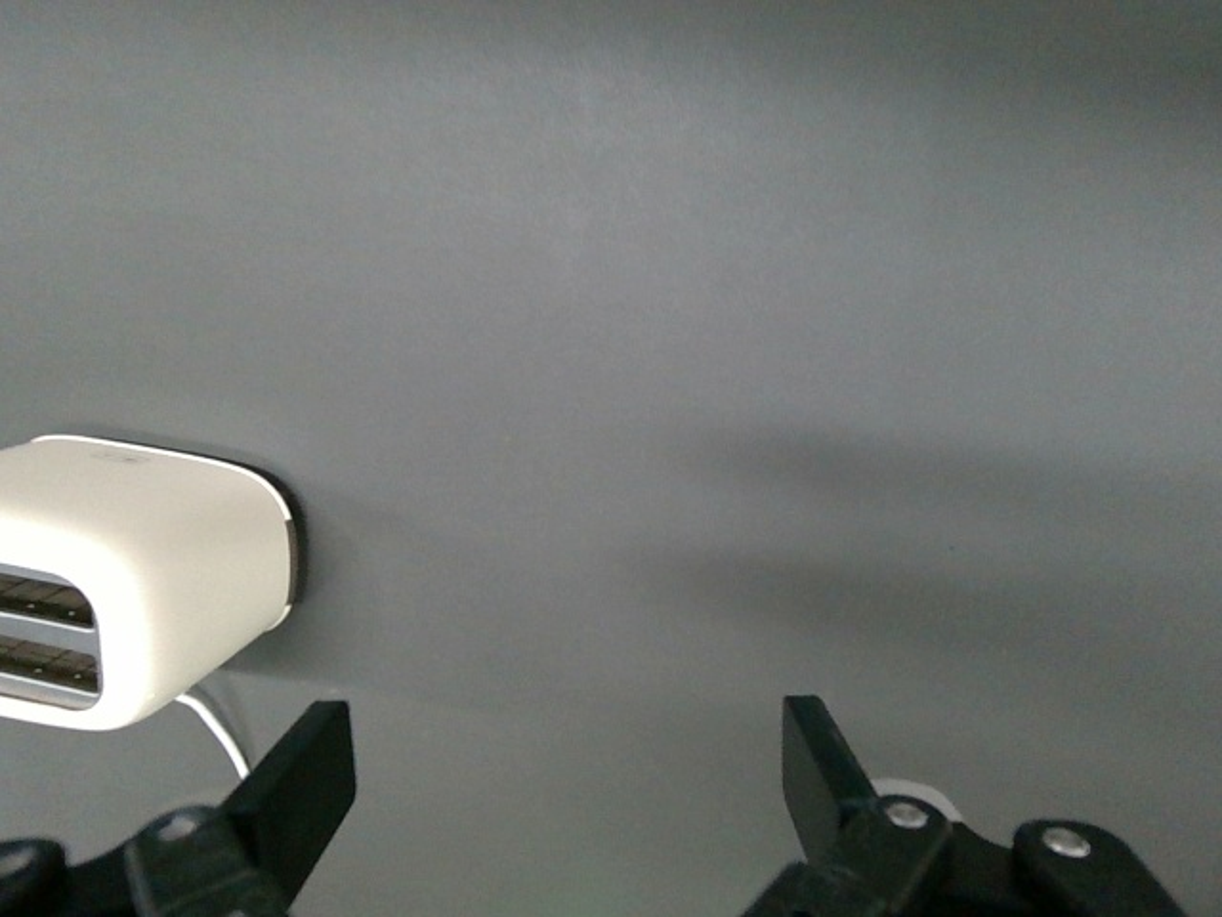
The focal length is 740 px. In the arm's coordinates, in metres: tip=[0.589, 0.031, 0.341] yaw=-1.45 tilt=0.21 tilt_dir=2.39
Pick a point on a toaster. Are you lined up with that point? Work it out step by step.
Toaster: at (134, 602)
Where the gripper would land: (685, 445)
Error right in the image ≈ -0.298 m
Error up in the image ≈ -0.063 m
Image right, in the arm's axes = (cos(yaw), sin(yaw)) = (cos(-1.45), sin(-1.45)) = (0.121, -0.993)
Image up, in the arm's axes = (-sin(yaw), cos(yaw)) = (0.993, 0.121)
Move = error right * image right + error up * image up = -0.298 * (0.121, -0.993) + (-0.063) * (0.993, 0.121) = (-0.099, 0.288) m
Goal = tip + move = (0.589, 0.031) + (-0.099, 0.288) = (0.490, 0.319) m
Length of the move = sqrt((-0.099)^2 + 0.288^2) = 0.305 m
Lined up (within 0.02 m)? 0.305 >= 0.02, so no
